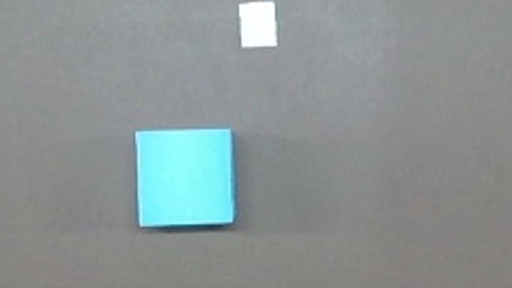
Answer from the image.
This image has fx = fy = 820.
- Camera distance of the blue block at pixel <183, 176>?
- roughly 52.7 centimetres
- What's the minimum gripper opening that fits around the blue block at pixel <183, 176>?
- roughly 6.4 centimetres
